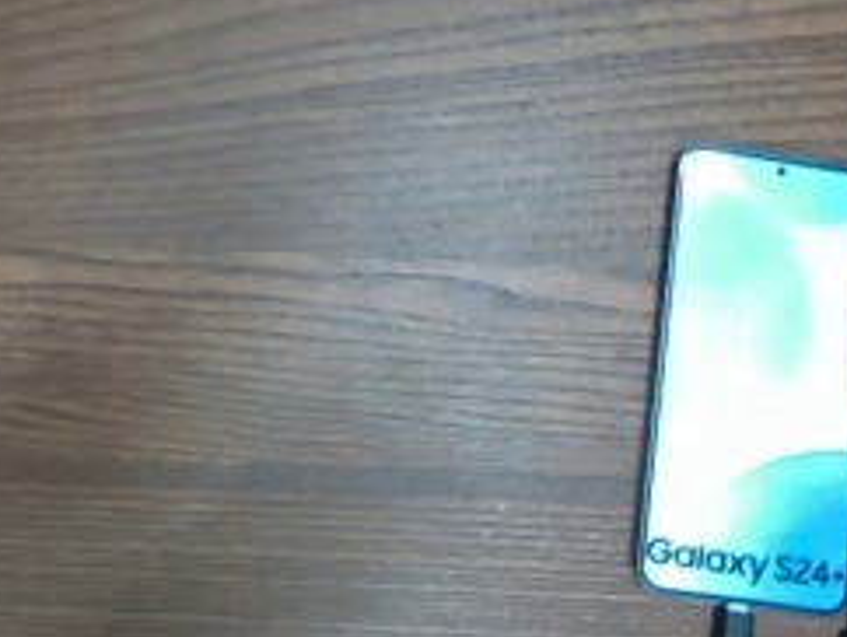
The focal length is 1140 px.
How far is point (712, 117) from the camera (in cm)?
42.3
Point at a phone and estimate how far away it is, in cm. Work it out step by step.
Position in the image: (750, 481)
Edges: (739, 601), (785, 158)
Size in pixels = sqrt((785 - 739)**2 + (601 - 158)**2) = 445 px
Physical size ~ 15.6 cm
Distance from the camera = focal length * physical size / size in pixels = 1140 * 15.6 / 445 = 40.0 cm
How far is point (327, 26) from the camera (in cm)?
41.8
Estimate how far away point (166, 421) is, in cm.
39.2
